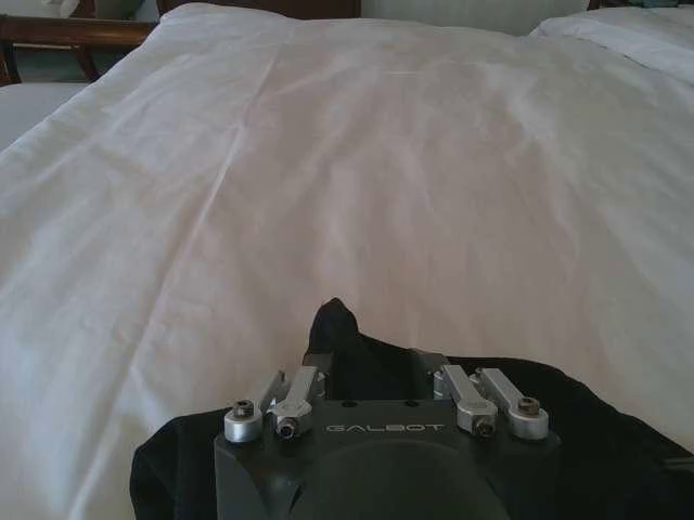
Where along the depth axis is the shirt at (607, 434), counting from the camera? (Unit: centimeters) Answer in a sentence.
From the viewpoint of this photo, the shirt at (607, 434) is 22.9 cm away.
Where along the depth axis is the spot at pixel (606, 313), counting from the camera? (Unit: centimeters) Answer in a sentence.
From the viewpoint of this photo, the spot at pixel (606, 313) is 32.4 cm away.
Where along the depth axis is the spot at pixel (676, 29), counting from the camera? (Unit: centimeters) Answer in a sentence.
From the viewpoint of this photo, the spot at pixel (676, 29) is 91.6 cm away.
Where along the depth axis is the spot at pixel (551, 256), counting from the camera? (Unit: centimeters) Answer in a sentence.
From the viewpoint of this photo, the spot at pixel (551, 256) is 37.1 cm away.
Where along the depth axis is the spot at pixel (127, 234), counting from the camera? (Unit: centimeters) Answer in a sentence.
From the viewpoint of this photo, the spot at pixel (127, 234) is 35.7 cm away.
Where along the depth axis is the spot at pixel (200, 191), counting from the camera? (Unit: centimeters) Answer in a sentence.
From the viewpoint of this photo, the spot at pixel (200, 191) is 40.8 cm away.
